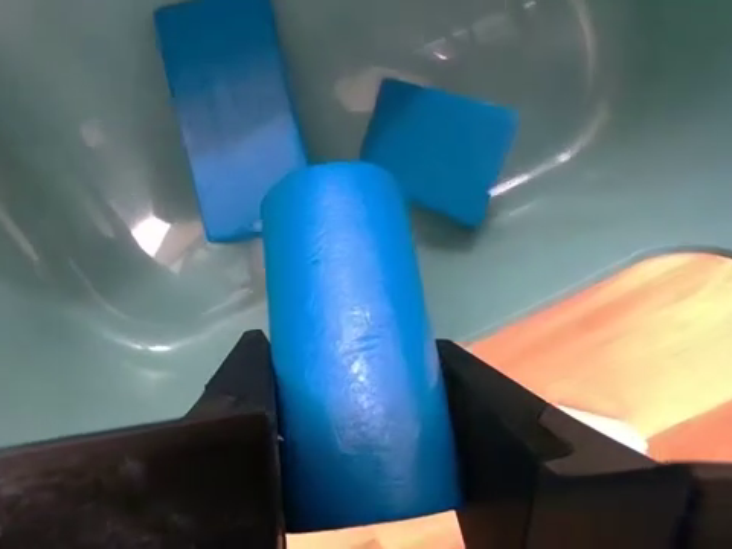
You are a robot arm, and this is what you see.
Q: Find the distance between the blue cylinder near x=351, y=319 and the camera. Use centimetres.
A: 8.2 centimetres
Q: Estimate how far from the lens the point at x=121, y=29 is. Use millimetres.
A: 125 millimetres
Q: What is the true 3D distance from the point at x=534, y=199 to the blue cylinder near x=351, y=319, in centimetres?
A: 9.4 centimetres
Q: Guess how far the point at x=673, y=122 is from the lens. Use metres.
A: 0.129 metres
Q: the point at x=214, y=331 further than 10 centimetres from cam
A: yes
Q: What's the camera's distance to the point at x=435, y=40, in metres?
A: 0.137 metres
